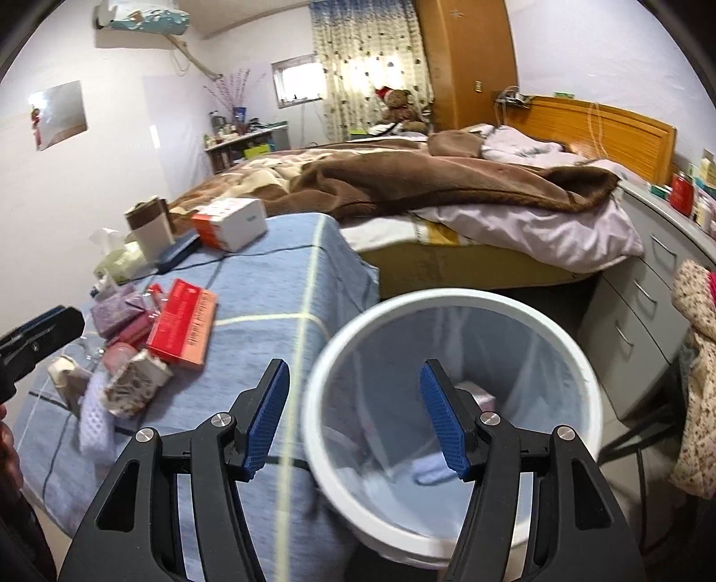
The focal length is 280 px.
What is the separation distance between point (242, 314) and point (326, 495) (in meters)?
0.218

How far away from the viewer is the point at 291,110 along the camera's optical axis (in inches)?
87.81

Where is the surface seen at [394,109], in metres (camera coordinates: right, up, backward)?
(0.400, 1.737, -2.100)

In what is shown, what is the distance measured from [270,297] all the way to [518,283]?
0.639m

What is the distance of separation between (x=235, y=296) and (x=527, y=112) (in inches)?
76.52

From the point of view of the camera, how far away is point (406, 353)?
290mm

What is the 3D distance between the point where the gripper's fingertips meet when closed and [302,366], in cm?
11.5

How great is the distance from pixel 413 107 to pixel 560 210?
2.162m

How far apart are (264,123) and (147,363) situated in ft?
9.395

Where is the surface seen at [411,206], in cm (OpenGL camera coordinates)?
(15.7, 23.5, -67.4)

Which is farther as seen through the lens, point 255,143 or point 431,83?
point 255,143

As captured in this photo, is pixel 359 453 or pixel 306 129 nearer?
pixel 359 453

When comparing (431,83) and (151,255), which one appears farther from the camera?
(431,83)

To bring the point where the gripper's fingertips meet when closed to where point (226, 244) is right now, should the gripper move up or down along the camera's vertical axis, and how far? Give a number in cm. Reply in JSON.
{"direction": "up", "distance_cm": 12.7}

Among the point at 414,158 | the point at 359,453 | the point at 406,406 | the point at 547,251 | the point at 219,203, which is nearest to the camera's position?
the point at 359,453

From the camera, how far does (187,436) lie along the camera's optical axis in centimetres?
6.7

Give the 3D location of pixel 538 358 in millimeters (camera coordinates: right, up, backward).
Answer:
(185, -60, -222)

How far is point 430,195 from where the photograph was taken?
625 millimetres

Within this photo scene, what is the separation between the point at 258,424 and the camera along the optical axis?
0.076 metres

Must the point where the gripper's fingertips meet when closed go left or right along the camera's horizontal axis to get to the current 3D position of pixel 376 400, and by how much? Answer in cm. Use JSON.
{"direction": "right", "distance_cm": 2.6}

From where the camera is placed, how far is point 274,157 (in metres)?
1.566

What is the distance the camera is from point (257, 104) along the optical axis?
7.080ft

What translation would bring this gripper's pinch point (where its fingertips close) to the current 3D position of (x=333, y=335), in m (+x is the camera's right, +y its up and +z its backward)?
(-0.021, -0.006, -0.179)

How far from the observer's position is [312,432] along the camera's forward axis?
175 mm

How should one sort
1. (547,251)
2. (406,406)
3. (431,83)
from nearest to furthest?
(406,406) < (547,251) < (431,83)

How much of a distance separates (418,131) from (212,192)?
1.953 metres

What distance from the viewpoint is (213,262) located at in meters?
0.426
